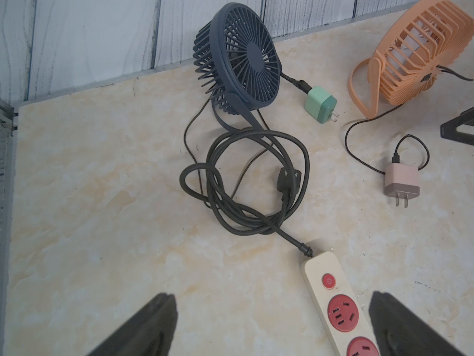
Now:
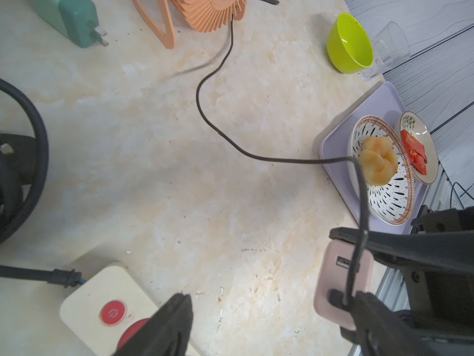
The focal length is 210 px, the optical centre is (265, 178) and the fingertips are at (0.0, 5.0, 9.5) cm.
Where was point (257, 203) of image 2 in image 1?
[434, 245]
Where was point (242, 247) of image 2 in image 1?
[416, 279]
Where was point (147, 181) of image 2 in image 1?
[347, 206]
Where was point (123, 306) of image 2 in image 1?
[334, 279]
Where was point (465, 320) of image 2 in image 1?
out of view
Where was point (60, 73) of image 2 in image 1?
[310, 137]
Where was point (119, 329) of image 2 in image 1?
[331, 293]
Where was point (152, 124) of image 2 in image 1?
[353, 168]
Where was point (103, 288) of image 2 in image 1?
[324, 263]
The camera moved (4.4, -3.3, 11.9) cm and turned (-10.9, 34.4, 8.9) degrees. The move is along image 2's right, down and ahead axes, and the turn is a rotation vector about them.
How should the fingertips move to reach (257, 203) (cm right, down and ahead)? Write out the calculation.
Same point in image 1: (434, 245)
Lens distortion: small
Corrected for the turn = (434, 245) rotated by (10.9, -34.4, -8.9) degrees = (283, 181)
Disparity in x = 283 − 257 = 26 px
Pixels from centre = 283 − 265 = 18 px
Depth = (focal length × move right − pixels from centre × move ahead) ÷ disparity = (210 × 4.4 − 18 × 11.9) ÷ 26 = (924 − 214.2) ÷ 26 = 709.8 ÷ 26 = 27.3 cm
Right of the camera ≈ -1.0 cm
Down from the camera ≈ 3.1 cm
Offset = (right, down, depth) − fingertips = (-1.0, 3.1, 27.3) − (0.0, 5.0, 9.5) = (-1.0, -1.9, 17.8) cm
If I closed now, would that point be between the fingertips? no
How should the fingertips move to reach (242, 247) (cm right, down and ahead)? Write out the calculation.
Same point in image 1: (416, 279)
Lens distortion: small, but non-square pixels can throw off triangulation
Depth ≈ 25.8 cm
Right of the camera ≈ -2.8 cm
Down from the camera ≈ 7.9 cm
Offset = (right, down, depth) − fingertips = (-2.8, 7.9, 25.8) − (0.0, 5.0, 9.5) = (-2.8, 2.9, 16.3) cm
If I closed now, would that point be between the fingertips? no
